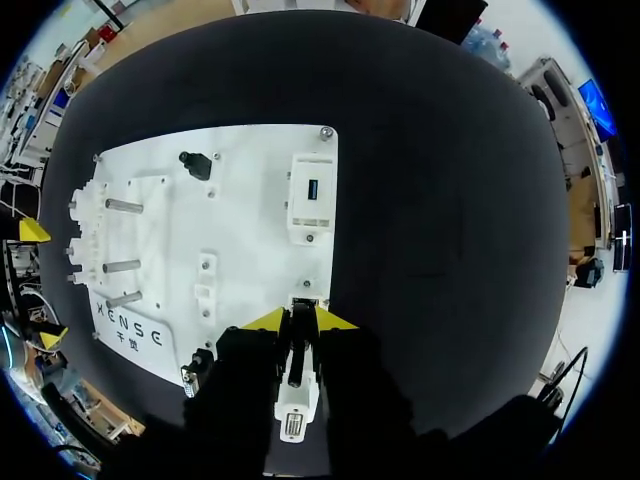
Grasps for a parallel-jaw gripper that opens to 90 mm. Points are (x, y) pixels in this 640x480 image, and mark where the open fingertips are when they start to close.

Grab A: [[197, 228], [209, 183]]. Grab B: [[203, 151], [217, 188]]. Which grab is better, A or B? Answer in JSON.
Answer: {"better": "B", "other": "finger_hits_object"}

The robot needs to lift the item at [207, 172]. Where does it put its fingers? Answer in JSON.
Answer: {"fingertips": [[197, 194], [215, 148]]}

